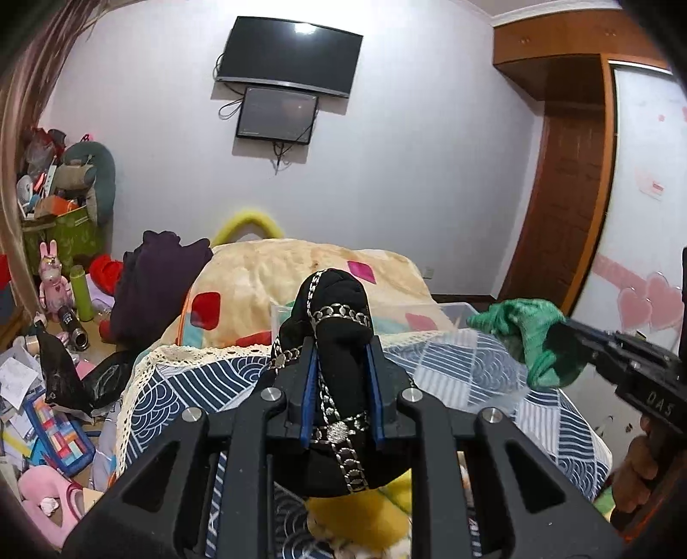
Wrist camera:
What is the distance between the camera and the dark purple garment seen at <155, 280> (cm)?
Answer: 52.9 cm
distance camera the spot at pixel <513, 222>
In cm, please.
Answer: 200.1 cm
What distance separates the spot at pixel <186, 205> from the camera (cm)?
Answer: 125.5 cm
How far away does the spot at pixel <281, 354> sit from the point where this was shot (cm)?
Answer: 11.3 cm
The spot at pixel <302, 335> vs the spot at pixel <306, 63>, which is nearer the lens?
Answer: The spot at pixel <302, 335>
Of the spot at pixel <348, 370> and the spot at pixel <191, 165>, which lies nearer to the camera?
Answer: The spot at pixel <348, 370>
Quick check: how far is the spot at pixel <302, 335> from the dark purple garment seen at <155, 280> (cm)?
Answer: 60.9 cm
